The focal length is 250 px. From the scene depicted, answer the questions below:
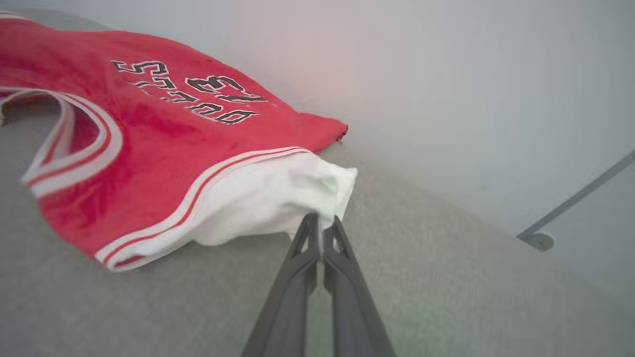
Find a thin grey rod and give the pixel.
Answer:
[576, 201]

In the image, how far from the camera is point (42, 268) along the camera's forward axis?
0.135m

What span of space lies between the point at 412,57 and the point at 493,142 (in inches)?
6.57

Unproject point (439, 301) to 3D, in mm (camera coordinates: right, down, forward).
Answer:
(95, 97, 190)

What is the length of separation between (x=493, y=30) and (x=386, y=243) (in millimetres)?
280

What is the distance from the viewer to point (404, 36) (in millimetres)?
320

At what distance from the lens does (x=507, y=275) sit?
0.234 meters

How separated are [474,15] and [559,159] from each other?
0.225 meters

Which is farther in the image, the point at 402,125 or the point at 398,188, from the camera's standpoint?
the point at 402,125

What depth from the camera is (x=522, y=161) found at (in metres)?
0.345

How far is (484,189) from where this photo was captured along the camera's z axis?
1.279ft

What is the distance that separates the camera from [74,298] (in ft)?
0.429

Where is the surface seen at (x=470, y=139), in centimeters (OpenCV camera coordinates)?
(22.4, -5.5, 35.8)

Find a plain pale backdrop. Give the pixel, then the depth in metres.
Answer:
(447,74), 0.325 metres

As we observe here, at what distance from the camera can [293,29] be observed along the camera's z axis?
0.371 m

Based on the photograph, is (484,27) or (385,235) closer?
(385,235)

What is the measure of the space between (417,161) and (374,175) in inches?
6.27

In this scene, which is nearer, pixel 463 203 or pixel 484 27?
pixel 484 27

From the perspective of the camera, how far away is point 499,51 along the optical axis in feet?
0.948
